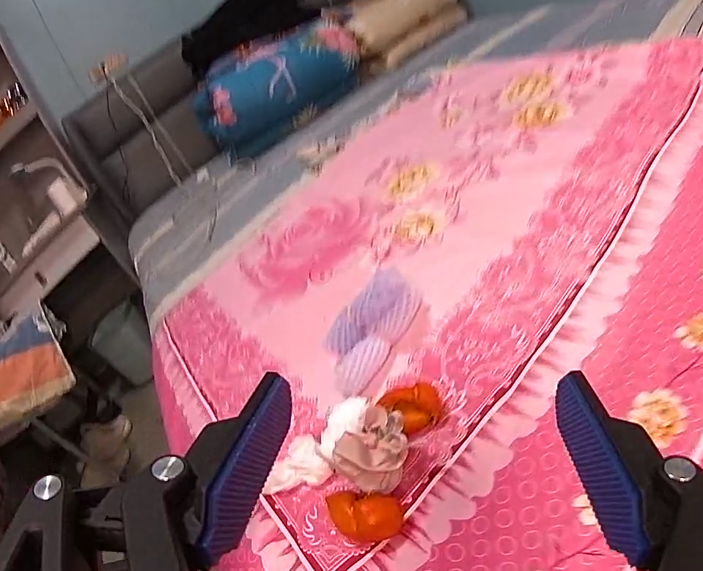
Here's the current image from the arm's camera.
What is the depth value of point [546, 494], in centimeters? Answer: 29.7 centimeters
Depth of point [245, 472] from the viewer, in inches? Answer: 3.7 inches
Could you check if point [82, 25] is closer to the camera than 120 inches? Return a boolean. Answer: true
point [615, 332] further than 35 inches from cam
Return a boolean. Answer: false
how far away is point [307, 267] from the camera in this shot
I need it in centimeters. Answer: 77.8 centimeters
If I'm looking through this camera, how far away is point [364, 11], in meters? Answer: 1.627 meters
